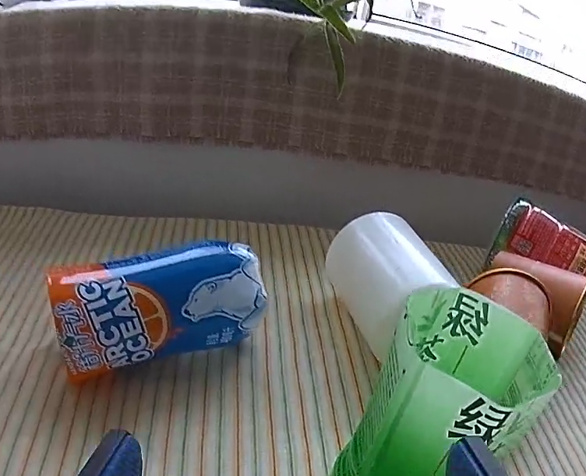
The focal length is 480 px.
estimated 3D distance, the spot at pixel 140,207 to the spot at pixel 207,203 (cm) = 7.0
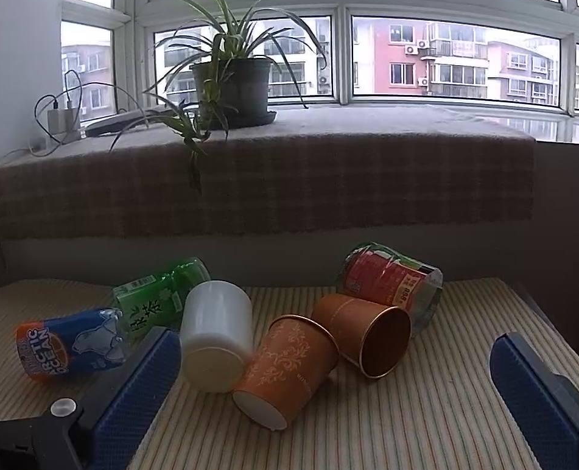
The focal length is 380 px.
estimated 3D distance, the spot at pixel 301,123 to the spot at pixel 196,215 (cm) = 22.5
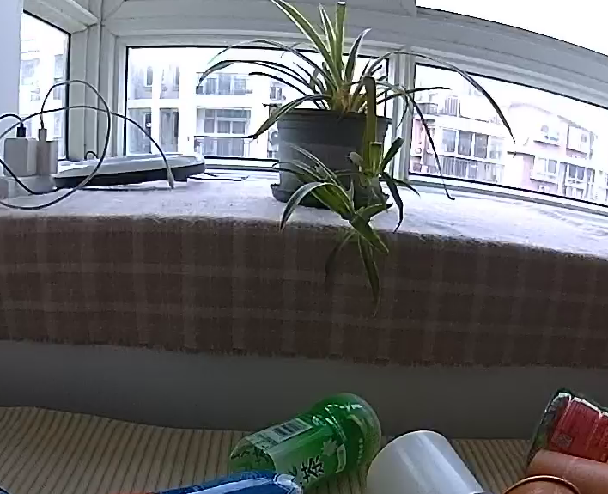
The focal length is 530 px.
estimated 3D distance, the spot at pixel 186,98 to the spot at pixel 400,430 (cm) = 98.4
